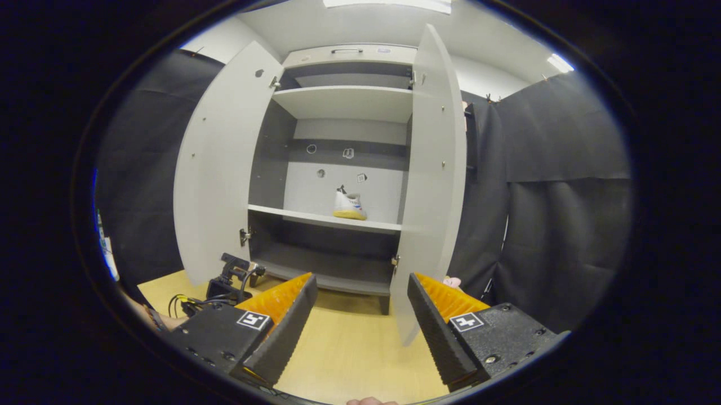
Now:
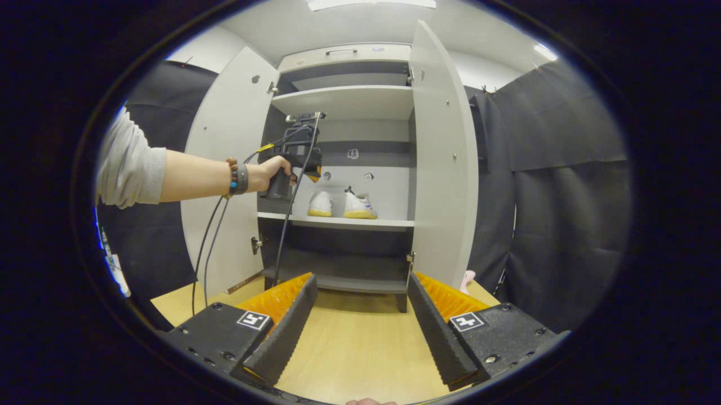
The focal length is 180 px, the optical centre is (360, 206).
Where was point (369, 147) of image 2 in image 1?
[365, 147]
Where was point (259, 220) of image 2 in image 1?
[249, 213]
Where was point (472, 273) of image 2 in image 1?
[457, 280]
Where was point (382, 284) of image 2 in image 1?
[365, 285]
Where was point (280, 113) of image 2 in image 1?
[280, 108]
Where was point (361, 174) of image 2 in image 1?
[354, 174]
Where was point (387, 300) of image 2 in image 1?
[371, 301]
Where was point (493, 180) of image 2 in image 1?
[487, 189]
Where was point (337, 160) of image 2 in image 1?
[332, 158]
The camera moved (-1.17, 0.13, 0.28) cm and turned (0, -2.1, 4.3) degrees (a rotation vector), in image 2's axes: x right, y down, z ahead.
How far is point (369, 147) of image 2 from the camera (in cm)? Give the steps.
Match in image 1: (365, 147)
Lens distortion: too large to triangulate
Depth by eye: about 68.5 cm
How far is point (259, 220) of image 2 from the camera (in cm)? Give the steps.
Match in image 1: (249, 213)
Lens distortion: too large to triangulate
Depth by eye: about 48.0 cm
